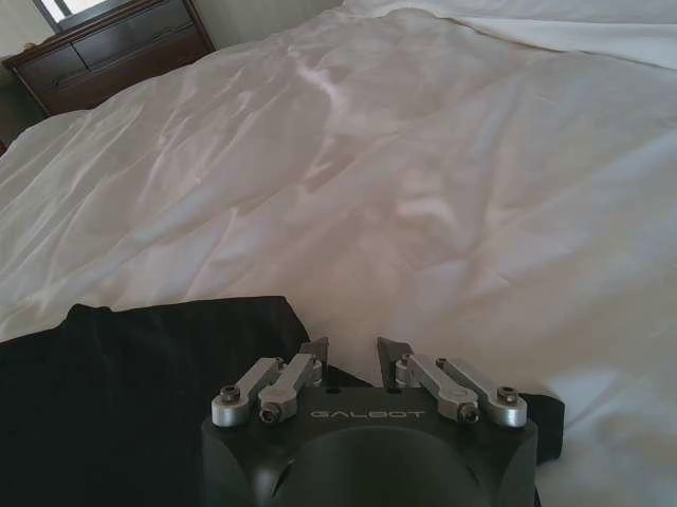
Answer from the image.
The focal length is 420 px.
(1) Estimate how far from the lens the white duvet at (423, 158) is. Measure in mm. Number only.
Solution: 344
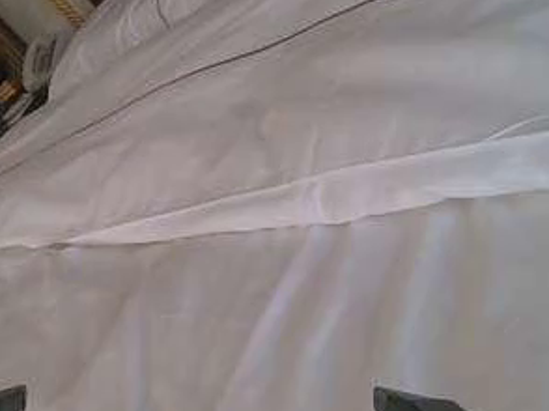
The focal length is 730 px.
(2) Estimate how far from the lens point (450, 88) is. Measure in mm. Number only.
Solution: 442
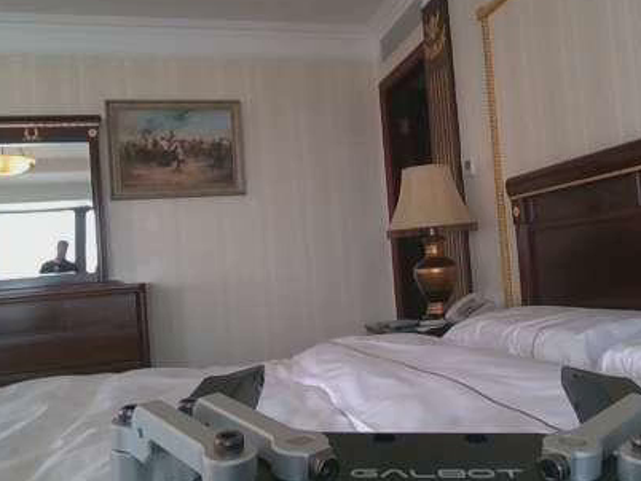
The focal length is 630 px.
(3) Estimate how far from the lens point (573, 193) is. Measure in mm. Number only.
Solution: 2085
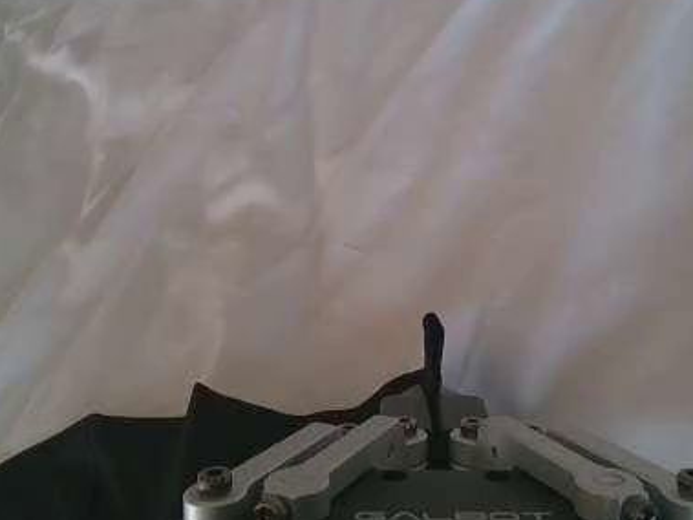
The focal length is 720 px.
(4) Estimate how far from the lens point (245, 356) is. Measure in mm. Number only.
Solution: 293
